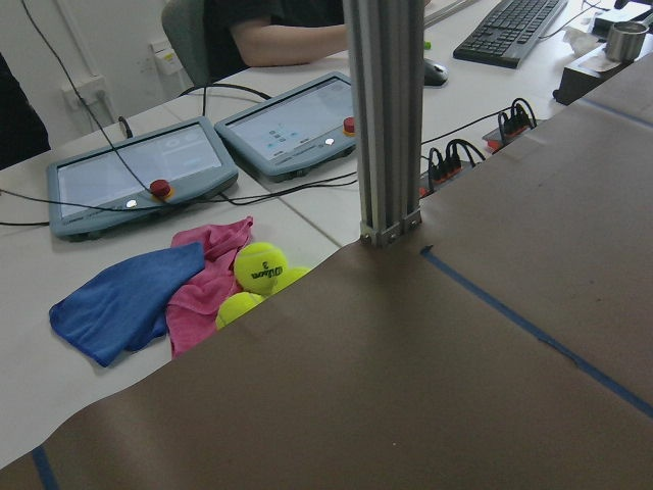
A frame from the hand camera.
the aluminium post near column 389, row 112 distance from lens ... 41.6 centimeters
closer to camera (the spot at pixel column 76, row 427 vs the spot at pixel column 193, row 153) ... the spot at pixel column 76, row 427
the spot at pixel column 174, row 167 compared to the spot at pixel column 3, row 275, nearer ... the spot at pixel column 3, row 275
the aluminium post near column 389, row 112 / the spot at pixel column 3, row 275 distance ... 60.6 centimeters
